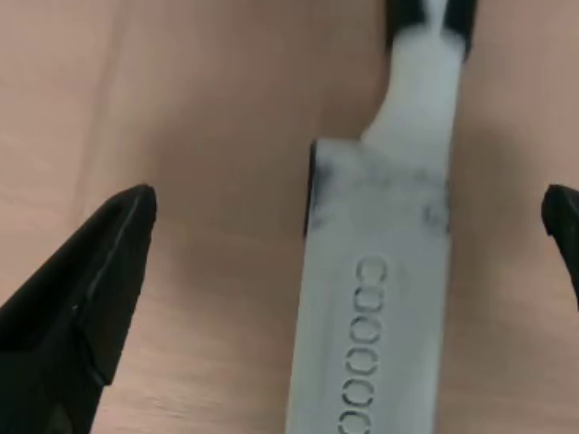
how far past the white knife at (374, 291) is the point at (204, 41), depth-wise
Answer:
4 centimetres
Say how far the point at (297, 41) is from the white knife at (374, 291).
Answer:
10 centimetres
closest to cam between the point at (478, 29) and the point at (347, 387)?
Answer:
the point at (347, 387)
